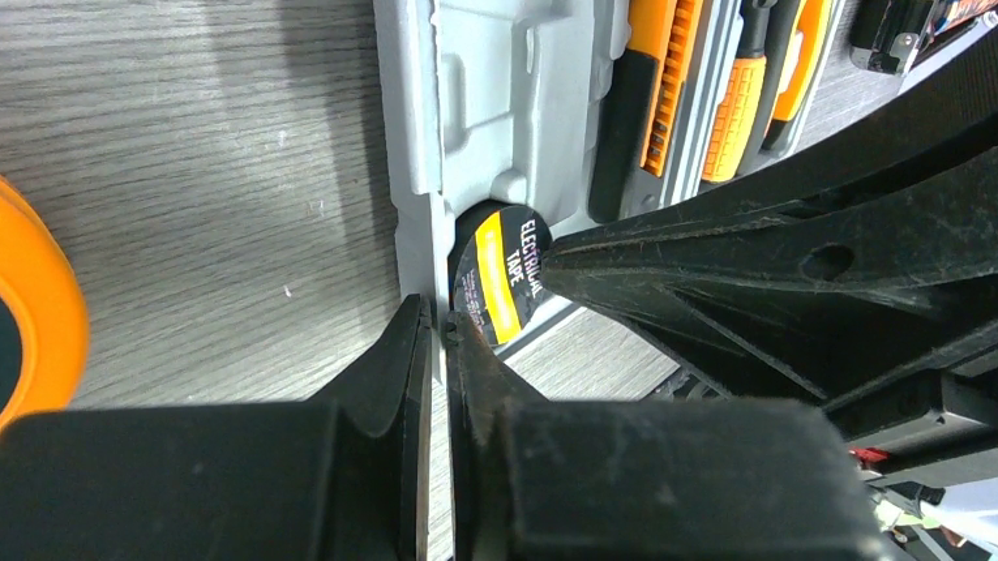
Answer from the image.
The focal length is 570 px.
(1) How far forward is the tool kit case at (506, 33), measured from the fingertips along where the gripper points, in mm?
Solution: 49 millimeters along the approach axis.
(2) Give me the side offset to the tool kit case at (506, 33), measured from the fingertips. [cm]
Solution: Best guess: 1.7 centimeters to the right.
